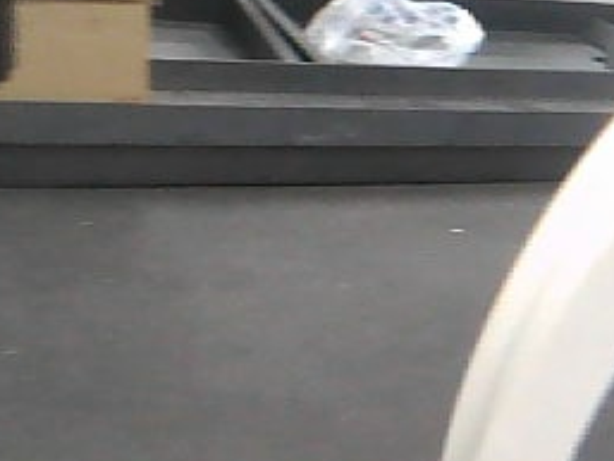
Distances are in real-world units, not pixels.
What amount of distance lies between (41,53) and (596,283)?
1.017 m

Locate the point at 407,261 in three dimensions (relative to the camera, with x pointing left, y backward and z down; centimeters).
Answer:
(-8.3, -99.8, 2.6)

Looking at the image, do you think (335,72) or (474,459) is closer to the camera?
(474,459)

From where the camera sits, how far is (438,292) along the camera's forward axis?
95.2 centimetres

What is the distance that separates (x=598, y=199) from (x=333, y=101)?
1279 millimetres

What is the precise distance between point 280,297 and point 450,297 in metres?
0.134

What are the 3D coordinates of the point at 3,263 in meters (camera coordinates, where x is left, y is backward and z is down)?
(0.227, -0.952, 0.026)

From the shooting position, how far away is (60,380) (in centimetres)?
80.0

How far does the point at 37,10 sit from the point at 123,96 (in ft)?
0.341

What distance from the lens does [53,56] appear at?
1082mm

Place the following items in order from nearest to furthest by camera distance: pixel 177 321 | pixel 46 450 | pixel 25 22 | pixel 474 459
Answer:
pixel 474 459 < pixel 46 450 < pixel 177 321 < pixel 25 22

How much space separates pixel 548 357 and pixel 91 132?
988 millimetres

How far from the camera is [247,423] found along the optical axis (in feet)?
2.509

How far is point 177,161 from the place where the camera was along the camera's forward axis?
1108mm

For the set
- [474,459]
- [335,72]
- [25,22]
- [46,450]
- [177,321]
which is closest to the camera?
[474,459]

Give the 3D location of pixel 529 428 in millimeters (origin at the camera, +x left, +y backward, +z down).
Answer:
(-20, -107, 18)

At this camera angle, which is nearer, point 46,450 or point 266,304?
point 46,450

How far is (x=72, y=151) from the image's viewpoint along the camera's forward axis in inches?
42.71

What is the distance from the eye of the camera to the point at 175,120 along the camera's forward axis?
1080 millimetres

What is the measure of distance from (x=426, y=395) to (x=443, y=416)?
29 mm

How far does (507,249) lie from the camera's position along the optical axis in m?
1.031

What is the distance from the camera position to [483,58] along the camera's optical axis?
1.807 m

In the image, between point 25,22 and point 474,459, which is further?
point 25,22
